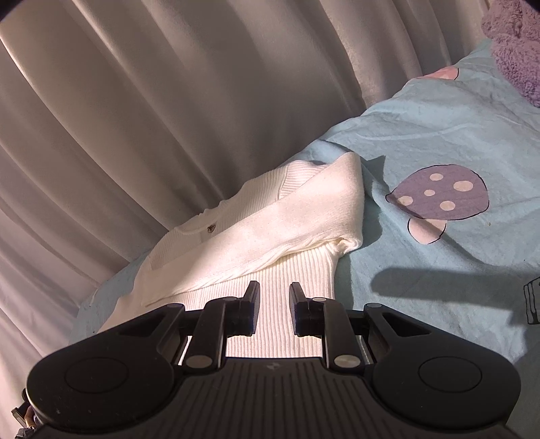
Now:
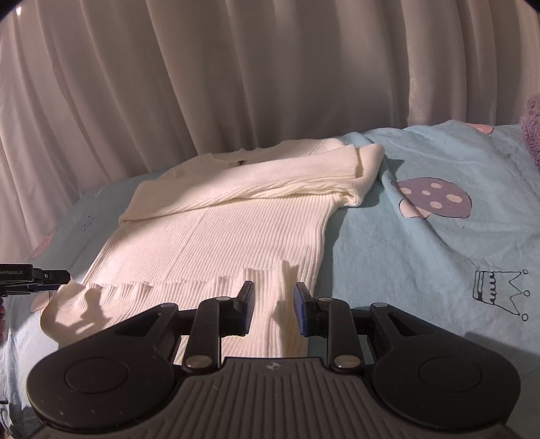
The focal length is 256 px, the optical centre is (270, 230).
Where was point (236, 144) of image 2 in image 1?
[199, 200]
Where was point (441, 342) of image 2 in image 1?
on the gripper
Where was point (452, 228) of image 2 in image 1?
[479, 232]
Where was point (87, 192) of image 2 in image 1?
[83, 301]
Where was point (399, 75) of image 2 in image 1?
[335, 52]
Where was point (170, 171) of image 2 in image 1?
[145, 262]
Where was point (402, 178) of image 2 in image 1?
[394, 184]
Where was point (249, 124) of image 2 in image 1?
[202, 175]
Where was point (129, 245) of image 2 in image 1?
hidden
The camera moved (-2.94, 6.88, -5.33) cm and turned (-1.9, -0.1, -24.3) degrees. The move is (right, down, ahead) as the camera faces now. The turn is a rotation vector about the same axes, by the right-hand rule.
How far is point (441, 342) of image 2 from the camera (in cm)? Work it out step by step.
In image 1: it moves with the camera, so can't triangulate
Estimated depth ≈ 5.6 cm
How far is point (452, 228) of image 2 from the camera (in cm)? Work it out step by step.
In image 1: (479, 232)
Lens distortion: too large to triangulate
Estimated depth ≈ 21.2 cm
